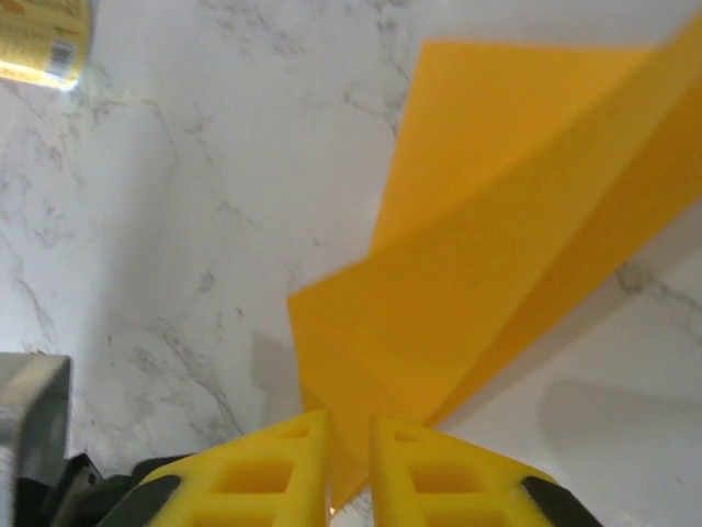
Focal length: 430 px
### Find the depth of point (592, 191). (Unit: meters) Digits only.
0.098

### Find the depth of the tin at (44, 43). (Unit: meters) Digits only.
0.238

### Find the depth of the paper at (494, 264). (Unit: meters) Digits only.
0.114

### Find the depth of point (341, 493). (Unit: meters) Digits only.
0.155

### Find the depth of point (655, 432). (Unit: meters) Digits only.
0.100

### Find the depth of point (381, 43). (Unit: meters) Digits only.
0.135

